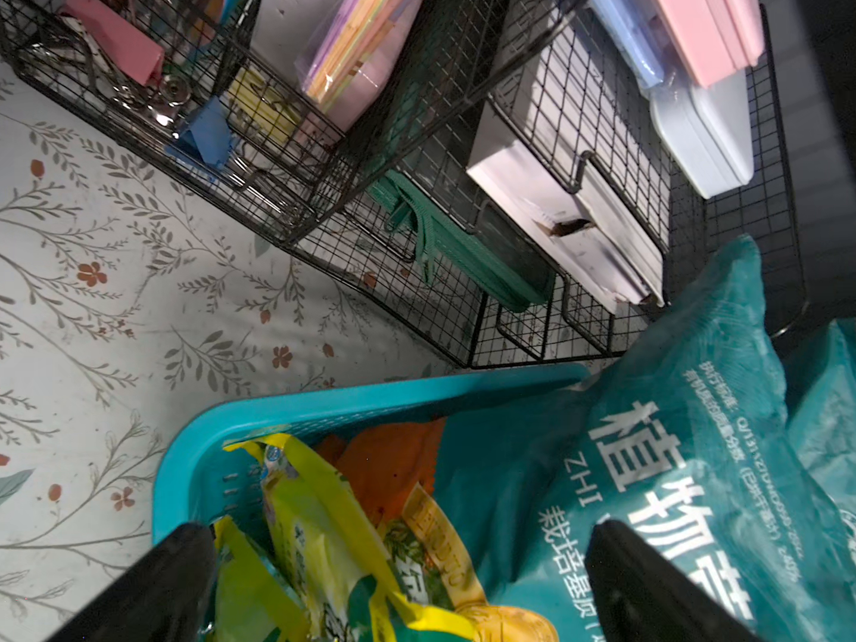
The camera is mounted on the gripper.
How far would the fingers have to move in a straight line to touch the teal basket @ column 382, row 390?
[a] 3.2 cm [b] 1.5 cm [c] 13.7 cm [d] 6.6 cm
c

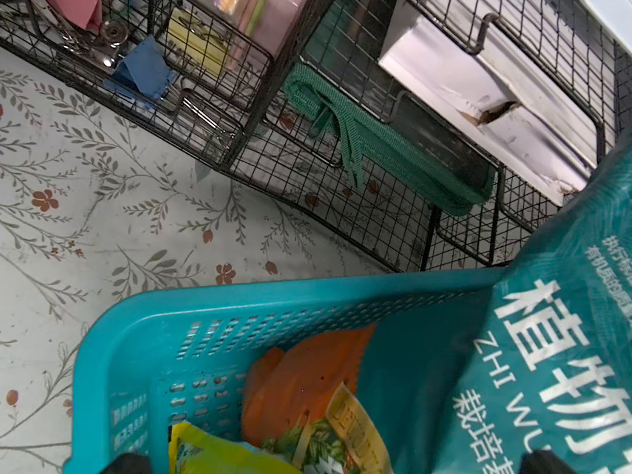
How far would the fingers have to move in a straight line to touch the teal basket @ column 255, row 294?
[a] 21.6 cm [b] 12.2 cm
b

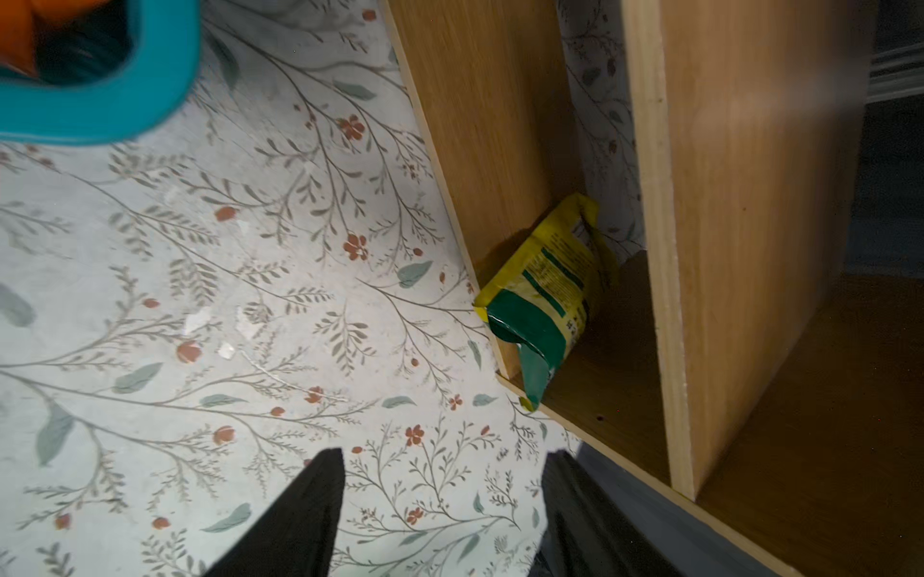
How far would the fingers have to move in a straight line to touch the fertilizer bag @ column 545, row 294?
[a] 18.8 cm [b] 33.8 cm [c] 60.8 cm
a

